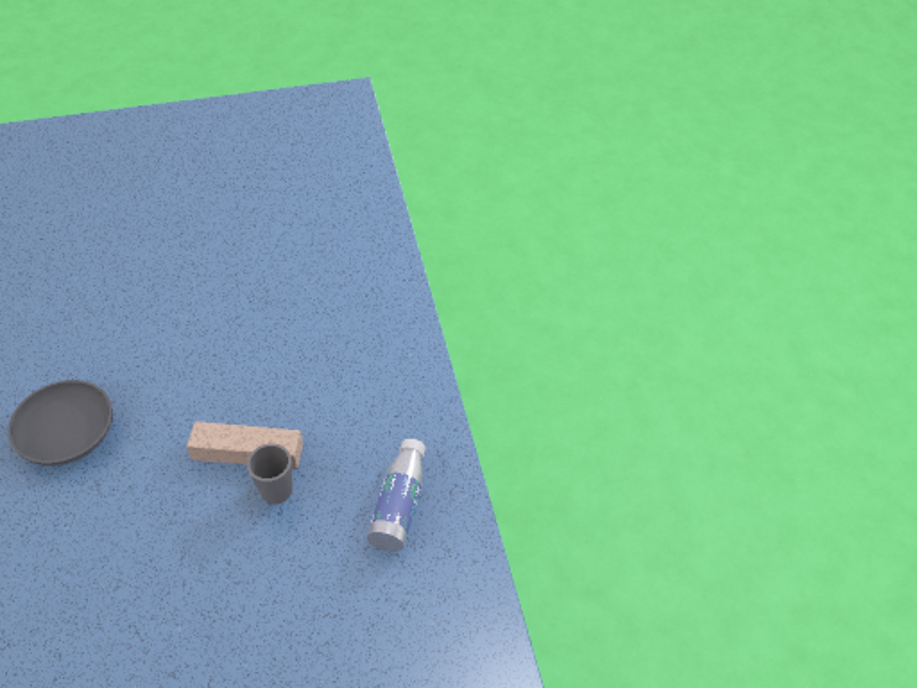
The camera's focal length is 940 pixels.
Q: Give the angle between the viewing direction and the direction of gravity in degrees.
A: 39 deg
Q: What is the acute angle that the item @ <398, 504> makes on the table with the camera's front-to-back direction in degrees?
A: 12 deg
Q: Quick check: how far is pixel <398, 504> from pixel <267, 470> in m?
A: 0.173 m
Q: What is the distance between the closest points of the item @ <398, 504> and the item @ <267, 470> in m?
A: 0.106 m
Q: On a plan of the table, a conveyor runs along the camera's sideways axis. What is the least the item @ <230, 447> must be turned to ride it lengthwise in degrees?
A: 5 deg
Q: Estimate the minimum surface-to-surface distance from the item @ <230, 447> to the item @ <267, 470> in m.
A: 0.009 m
